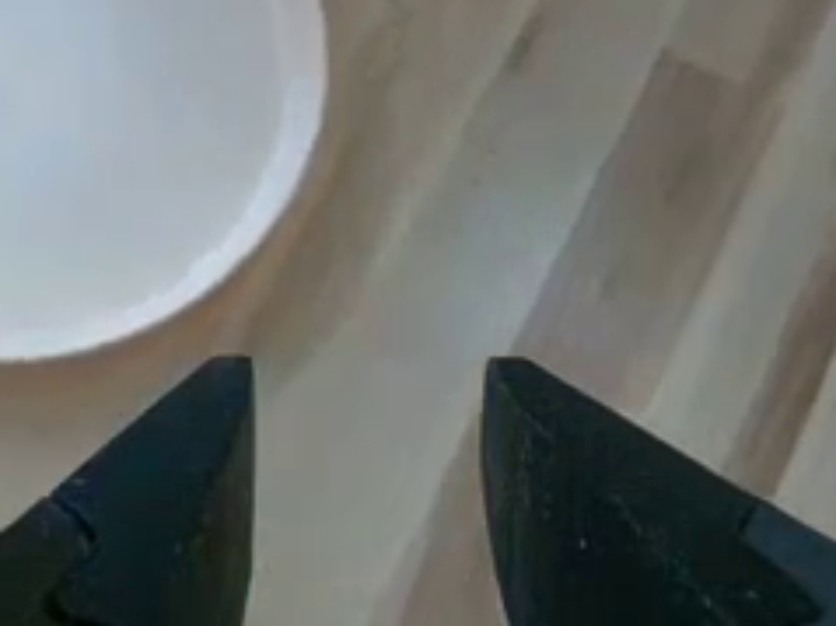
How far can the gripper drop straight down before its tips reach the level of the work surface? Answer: The tips are 8.9 inches up.
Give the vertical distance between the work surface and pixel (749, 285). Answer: Its height is 0.0 inches.
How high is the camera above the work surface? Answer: It's 13.2 inches up.
